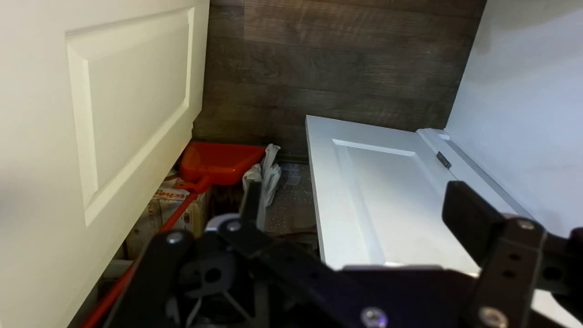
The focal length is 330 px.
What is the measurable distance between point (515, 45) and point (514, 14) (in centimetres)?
9.4

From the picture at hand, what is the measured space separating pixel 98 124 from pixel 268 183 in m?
0.704

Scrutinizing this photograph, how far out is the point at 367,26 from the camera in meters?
1.140

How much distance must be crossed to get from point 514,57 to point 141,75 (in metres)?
0.996

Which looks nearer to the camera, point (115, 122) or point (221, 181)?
point (115, 122)

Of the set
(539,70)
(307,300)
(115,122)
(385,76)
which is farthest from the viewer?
(385,76)

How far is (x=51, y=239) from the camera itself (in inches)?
16.73

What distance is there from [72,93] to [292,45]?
2.846 feet

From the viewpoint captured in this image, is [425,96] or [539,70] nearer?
[539,70]

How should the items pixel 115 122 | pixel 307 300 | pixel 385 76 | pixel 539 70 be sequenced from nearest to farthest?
pixel 307 300 → pixel 115 122 → pixel 539 70 → pixel 385 76

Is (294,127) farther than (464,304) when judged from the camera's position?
Yes

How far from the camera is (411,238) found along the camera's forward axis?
2.473 feet

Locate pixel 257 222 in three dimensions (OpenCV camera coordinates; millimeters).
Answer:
(-13, 21, 125)

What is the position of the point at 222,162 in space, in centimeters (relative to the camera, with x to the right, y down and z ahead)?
(-25.0, -0.9, 117.3)

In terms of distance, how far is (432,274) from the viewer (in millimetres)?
96

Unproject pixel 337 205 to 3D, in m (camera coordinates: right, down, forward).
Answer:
(0.108, 0.098, 0.815)

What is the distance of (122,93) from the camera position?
0.541 meters

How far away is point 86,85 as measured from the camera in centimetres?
43.2

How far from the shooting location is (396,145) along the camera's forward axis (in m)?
1.175

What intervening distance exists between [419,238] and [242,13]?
88.7 centimetres

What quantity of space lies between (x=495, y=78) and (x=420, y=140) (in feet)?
1.043

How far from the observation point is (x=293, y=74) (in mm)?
1207

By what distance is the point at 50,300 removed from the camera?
457 mm
